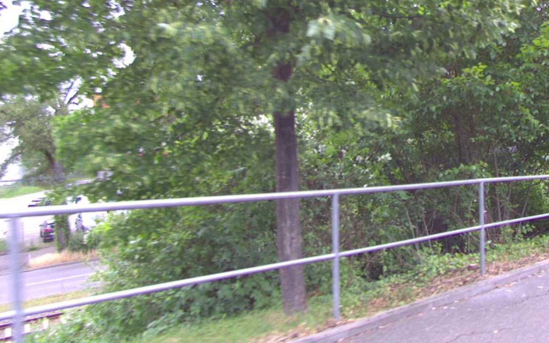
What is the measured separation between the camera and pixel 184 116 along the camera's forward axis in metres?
4.85

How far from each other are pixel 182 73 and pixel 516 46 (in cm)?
626

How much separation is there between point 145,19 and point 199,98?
77cm

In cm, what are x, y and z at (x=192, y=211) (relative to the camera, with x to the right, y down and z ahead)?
(-119, 56, 717)

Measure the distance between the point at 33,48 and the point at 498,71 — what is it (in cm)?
653

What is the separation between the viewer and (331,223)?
791 centimetres

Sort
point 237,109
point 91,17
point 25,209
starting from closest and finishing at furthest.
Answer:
point 25,209
point 237,109
point 91,17

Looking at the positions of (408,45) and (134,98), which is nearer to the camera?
(408,45)

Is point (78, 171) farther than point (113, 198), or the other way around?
point (113, 198)

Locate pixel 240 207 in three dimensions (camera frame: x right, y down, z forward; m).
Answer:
(-0.47, 0.48, 6.86)

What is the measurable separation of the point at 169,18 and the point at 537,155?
8.98 meters

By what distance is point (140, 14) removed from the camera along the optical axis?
3.87 m

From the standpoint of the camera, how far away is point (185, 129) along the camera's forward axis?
16.2 feet

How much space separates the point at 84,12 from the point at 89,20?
582 mm

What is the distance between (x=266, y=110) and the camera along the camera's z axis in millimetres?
3607

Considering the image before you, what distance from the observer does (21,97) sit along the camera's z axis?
4.04 metres

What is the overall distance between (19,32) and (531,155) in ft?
34.3

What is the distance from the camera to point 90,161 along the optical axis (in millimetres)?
3681

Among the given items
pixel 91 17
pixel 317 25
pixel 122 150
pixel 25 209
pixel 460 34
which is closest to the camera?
pixel 25 209

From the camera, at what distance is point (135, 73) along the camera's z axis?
4.47m

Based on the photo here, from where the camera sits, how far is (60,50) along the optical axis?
14.1 feet

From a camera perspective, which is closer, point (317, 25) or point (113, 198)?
point (317, 25)

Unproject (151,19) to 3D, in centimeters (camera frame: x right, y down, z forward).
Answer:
(-96, -115, 380)
